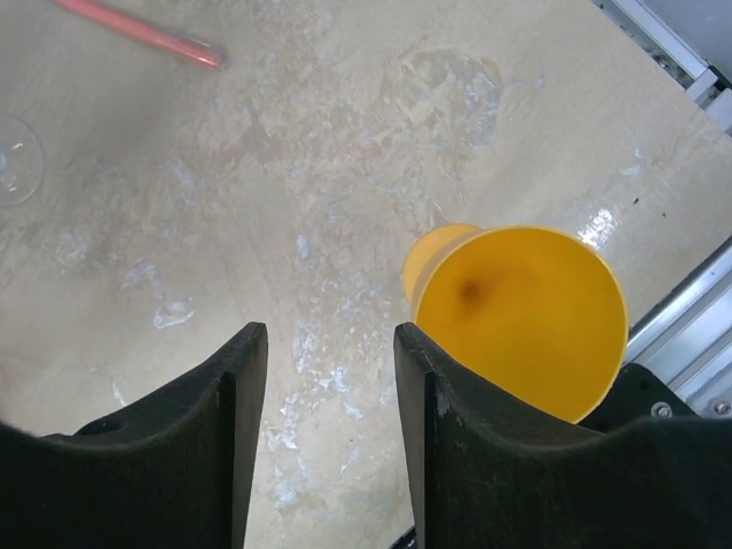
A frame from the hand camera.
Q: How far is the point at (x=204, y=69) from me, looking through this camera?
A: 0.348 m
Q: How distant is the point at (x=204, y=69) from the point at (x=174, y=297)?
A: 0.165 m
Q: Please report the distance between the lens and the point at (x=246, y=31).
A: 0.344 m
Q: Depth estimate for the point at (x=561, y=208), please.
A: 0.351 m
